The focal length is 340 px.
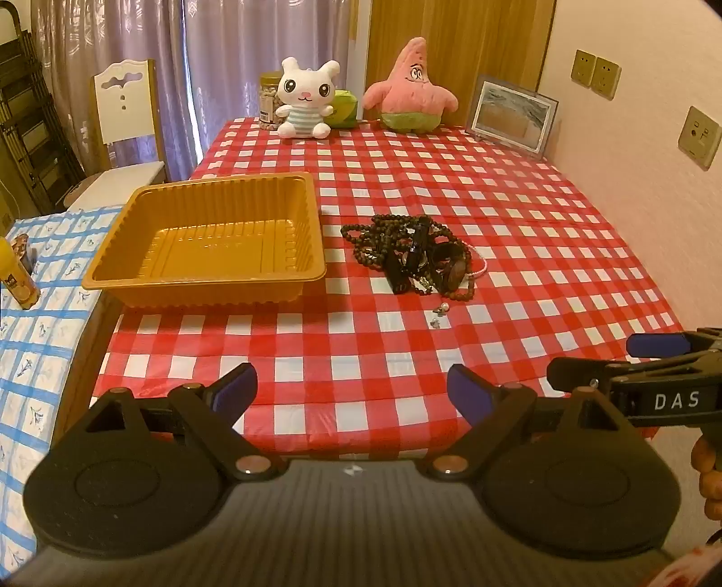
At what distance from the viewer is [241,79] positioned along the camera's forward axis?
1389mm

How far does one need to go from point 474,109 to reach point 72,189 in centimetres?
218.0

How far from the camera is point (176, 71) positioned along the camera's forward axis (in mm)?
1268

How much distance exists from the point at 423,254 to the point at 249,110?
1.521 meters

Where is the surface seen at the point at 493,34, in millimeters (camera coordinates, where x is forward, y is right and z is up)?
(648, 373, 665)

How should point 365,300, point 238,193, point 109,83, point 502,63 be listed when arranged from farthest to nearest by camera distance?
point 109,83 > point 502,63 > point 238,193 > point 365,300

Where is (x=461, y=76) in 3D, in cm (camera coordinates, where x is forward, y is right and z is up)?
(74.4, 29.4, 56.2)

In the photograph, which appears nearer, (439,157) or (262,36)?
(439,157)

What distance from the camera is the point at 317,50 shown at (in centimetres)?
132.9

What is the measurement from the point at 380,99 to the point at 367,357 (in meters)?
0.634

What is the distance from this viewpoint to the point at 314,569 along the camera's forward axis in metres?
0.034

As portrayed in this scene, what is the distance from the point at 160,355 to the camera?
1.010 feet

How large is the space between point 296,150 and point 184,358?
505 millimetres

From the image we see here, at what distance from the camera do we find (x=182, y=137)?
5.038ft

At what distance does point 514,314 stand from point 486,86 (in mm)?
659

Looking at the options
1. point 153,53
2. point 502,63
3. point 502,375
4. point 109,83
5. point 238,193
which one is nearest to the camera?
point 502,375

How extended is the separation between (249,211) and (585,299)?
50.6 centimetres

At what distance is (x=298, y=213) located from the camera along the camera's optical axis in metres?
0.454

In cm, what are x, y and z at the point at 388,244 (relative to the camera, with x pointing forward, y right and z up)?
(42.9, 4.7, 5.3)

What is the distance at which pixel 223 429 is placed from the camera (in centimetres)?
6.8

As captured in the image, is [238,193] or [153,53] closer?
[238,193]

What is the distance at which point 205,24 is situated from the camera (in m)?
1.145

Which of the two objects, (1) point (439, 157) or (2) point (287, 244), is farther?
(1) point (439, 157)
